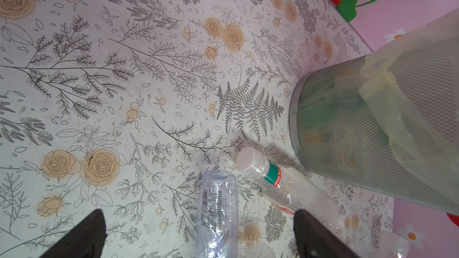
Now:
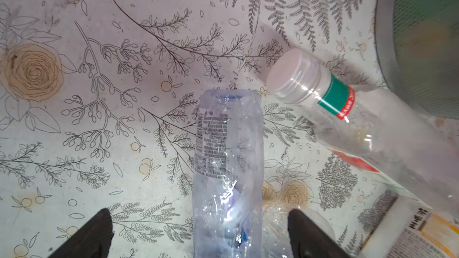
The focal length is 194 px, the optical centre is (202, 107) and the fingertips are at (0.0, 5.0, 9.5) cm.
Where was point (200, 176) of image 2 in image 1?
[206, 228]
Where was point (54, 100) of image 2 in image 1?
[112, 183]
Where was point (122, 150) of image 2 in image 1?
[150, 214]
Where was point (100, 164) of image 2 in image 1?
[135, 226]
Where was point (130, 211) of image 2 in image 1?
out of view
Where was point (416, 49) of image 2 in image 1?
[308, 143]
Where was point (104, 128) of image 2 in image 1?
[140, 200]
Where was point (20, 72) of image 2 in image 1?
[93, 167]
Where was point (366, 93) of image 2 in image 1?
[286, 169]
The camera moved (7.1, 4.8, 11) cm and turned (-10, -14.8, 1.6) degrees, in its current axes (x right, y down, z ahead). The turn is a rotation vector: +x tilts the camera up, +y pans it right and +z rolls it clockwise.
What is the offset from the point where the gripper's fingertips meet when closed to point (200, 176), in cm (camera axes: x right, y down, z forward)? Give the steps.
Same point in image 1: (206, 228)
Lens distortion: small
With the camera's turn undone = (206, 228) rotated by (10, 14.8, -1.6) degrees = (258, 188)
Parallax in x = 258 − 200 = 58 px
Pixels from centre = 258 − 202 = 56 px
Depth = (focal length × move right − pixels from centre × move ahead) ÷ parallax = (194 × 7.1 − 56 × 11) ÷ 58 = (1377.4 − 616) ÷ 58 = 761.4 ÷ 58 = 13.1 cm
Right of the camera ≈ -0.2 cm
Down from the camera ≈ 4.4 cm
Offset = (right, down, depth) − fingertips = (-0.2, 4.4, 13.1) − (0.0, 5.0, 9.5) = (-0.2, -0.6, 3.6) cm
Is that point where the fingertips would close? no
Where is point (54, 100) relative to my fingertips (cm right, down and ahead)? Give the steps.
Same point in image 1: (112, 183)
Lens distortion: small
With the camera's turn undone = (112, 183) rotated by (10, 14.8, -1.6) degrees = (172, 143)
Parallax in x = 172 − 54 = 118 px
Pixels from centre = 172 − 202 = -30 px
Depth = (focal length × move right − pixels from centre × move ahead) ÷ parallax = (194 × 7.1 − (-30) × 11) ÷ 118 = (1377.4 − (-330)) ÷ 118 = 1707.4 ÷ 118 = 14.5 cm
Right of the camera = (x − centre x) × depth ÷ focal length = (54 − 202) × 14.5 ÷ 194 = -11.1 cm
Down from the camera = (y − centre y) × depth ÷ focal length = (100 − 107) × 14.5 ÷ 194 = -0.5 cm
Offset = (right, down, depth) − fingertips = (-11.1, -0.5, 14.5) − (0.0, 5.0, 9.5) = (-11.1, -5.5, 5.0) cm
Is that point where the fingertips would close? no
